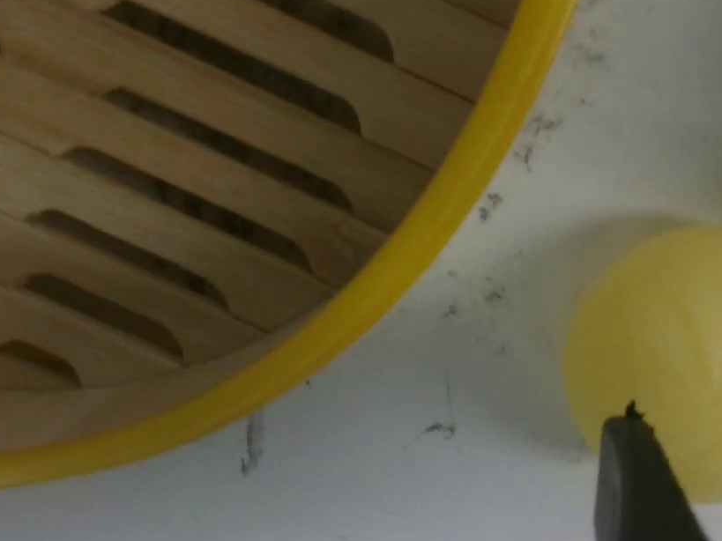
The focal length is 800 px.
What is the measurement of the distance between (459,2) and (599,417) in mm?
82

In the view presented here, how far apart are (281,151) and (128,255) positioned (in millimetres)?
41

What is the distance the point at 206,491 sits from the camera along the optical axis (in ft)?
0.682

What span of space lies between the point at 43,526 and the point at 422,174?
0.145 meters

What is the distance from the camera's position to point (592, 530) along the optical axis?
19.2cm

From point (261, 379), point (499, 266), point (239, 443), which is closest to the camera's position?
point (261, 379)

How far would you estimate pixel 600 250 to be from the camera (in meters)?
0.178

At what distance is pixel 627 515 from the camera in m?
0.087

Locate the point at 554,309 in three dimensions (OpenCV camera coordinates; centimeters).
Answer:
(4.5, 0.9, 18.2)

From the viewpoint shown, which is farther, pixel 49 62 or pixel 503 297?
pixel 503 297

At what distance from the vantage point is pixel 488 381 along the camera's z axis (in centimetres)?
18.9

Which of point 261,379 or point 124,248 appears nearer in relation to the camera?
point 261,379

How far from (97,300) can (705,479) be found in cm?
12.8

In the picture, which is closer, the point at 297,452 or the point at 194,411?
the point at 194,411

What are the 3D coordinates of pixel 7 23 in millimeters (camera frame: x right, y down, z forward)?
(-69, -48, 162)

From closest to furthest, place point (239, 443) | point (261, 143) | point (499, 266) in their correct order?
1. point (261, 143)
2. point (499, 266)
3. point (239, 443)

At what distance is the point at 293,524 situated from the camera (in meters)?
0.206

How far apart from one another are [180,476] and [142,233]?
7.4cm

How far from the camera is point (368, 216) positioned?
0.158 meters

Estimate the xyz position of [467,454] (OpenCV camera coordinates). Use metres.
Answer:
(0.026, 0.045, 0.193)

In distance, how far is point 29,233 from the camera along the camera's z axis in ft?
0.558

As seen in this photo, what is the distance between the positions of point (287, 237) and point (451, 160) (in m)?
0.057

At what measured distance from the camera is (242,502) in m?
0.207
